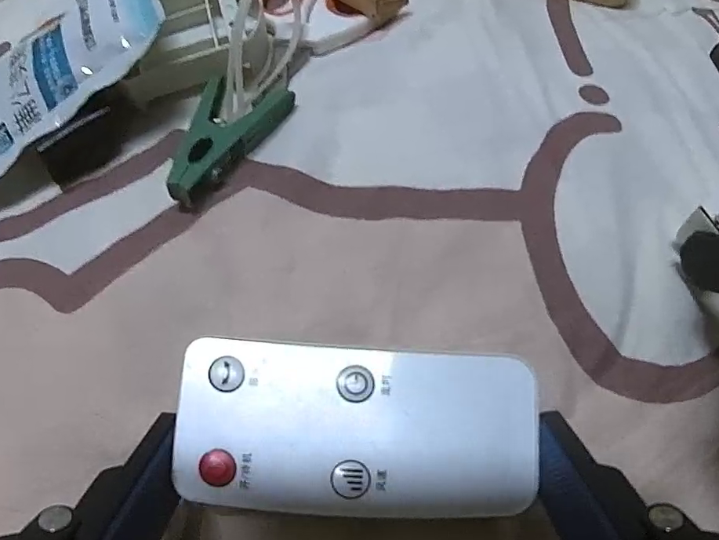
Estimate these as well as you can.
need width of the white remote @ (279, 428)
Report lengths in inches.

1.5 inches

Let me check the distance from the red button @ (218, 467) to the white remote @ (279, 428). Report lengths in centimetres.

1.7 centimetres

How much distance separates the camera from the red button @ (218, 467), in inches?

3.9 inches

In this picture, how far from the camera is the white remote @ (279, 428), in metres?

0.103 metres

